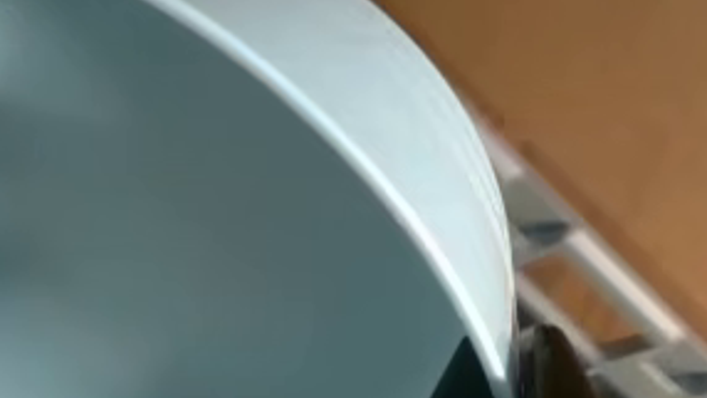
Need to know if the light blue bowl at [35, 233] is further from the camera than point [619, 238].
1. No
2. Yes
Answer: 1
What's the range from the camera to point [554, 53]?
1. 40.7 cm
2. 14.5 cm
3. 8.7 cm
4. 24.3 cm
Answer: 1
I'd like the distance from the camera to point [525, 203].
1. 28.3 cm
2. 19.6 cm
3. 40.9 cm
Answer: 1
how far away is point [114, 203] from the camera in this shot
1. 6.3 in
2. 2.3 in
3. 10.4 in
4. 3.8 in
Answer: 1
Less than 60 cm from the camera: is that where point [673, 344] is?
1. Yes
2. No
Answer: 1
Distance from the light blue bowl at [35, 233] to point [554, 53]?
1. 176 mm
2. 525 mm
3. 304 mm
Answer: 3
